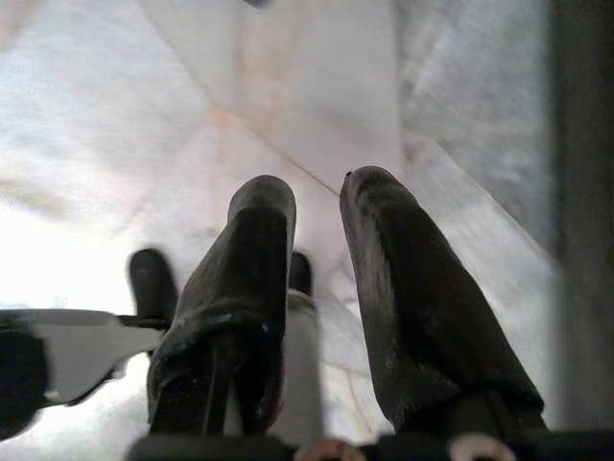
**Question:** Tell me how far into the scene the spot at (447,166) sits, measured from the camera. No need to be exact.
**Answer:** It's 0.67 meters away.

**Question:** Say the depth of the spot at (68,181). No need to be exact.
**Answer:** 0.66 meters, roughly.

**Question:** distance camera the spot at (140,26)
No need to be exact.
**Answer:** Depth: 0.65 meters.

